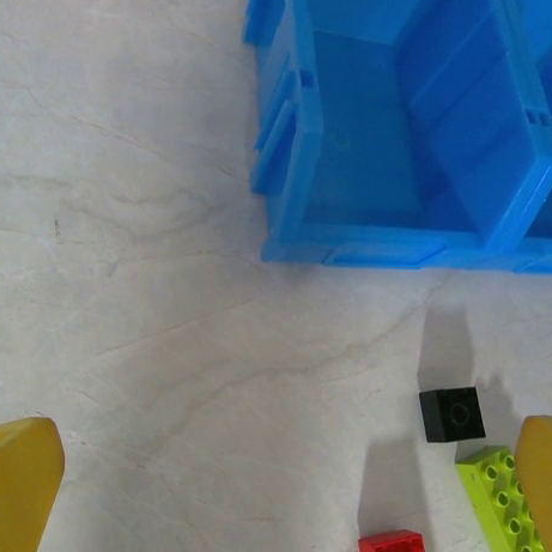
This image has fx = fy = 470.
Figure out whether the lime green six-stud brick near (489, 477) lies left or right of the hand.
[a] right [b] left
a
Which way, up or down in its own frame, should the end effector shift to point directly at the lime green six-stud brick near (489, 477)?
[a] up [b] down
b
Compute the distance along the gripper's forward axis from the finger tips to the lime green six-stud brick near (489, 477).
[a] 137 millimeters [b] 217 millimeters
a
